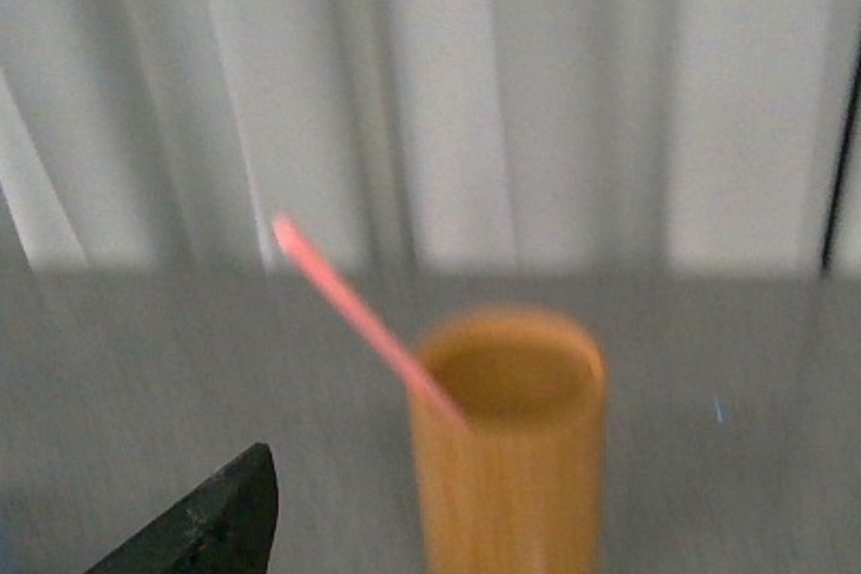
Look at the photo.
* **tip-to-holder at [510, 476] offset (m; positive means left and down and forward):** 0.021, 0.151, 0.161
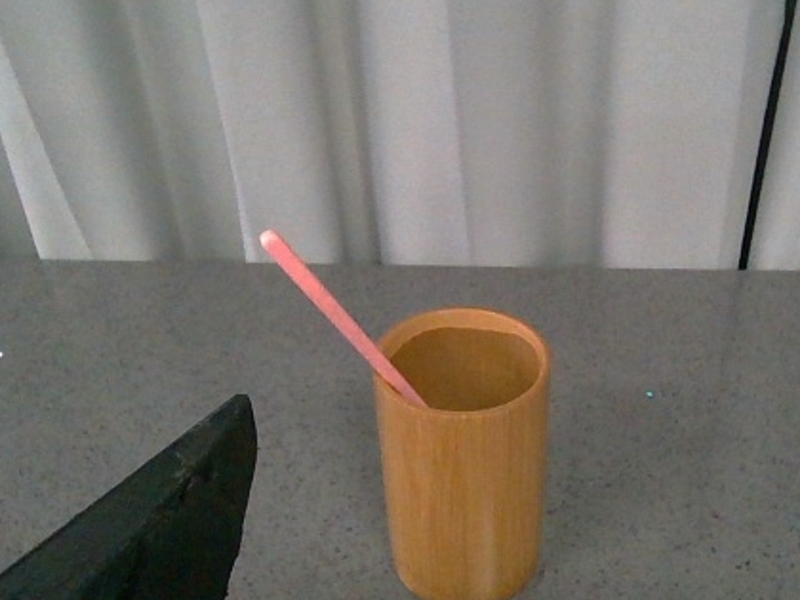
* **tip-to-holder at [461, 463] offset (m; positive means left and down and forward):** 0.021, 0.170, 0.156
